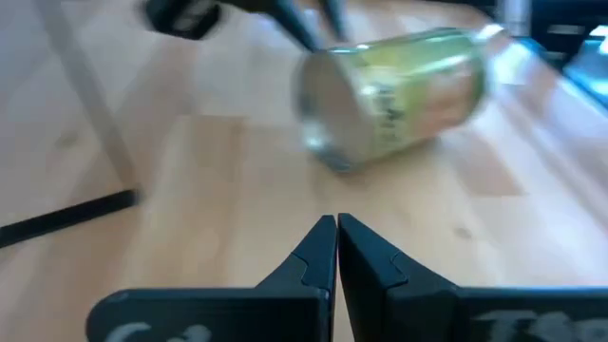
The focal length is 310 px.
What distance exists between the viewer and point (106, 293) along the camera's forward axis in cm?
12.6

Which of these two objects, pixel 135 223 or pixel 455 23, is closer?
pixel 135 223

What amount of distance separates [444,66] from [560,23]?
495 millimetres

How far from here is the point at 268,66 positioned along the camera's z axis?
269 millimetres

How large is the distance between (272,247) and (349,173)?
0.224 feet

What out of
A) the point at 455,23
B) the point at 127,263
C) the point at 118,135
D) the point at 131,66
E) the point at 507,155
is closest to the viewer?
the point at 127,263

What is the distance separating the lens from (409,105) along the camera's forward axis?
15.7cm

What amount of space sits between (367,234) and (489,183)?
14.6cm

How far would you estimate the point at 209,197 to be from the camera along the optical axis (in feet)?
0.543

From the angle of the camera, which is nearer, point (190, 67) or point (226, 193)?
point (226, 193)

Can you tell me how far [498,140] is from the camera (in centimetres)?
22.8

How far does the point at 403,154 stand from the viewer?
206 mm

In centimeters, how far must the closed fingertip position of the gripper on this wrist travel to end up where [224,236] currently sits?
6.6

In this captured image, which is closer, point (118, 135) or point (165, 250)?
point (165, 250)

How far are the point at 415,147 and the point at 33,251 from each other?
0.217 m

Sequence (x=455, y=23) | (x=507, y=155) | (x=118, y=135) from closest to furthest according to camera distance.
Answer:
1. (x=118, y=135)
2. (x=507, y=155)
3. (x=455, y=23)

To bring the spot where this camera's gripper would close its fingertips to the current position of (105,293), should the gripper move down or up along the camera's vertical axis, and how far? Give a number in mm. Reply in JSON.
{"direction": "down", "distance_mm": 30}

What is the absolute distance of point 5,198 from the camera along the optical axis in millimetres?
152

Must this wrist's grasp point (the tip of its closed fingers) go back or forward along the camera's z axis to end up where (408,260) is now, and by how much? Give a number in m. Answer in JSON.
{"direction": "back", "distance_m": 0.039}

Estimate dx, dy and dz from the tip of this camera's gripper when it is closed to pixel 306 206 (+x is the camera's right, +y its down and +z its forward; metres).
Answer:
(-0.010, -0.002, 0.058)

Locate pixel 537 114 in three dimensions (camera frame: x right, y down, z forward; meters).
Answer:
(0.195, -0.051, 0.258)

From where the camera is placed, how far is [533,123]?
9.77 inches

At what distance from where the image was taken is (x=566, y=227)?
17.5 cm

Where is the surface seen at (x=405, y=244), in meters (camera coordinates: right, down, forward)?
(0.050, 0.036, 0.157)

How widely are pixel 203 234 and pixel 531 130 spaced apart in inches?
9.95

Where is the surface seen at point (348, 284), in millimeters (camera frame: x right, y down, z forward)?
(12, 32, 88)

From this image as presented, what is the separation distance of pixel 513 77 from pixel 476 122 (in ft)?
0.361
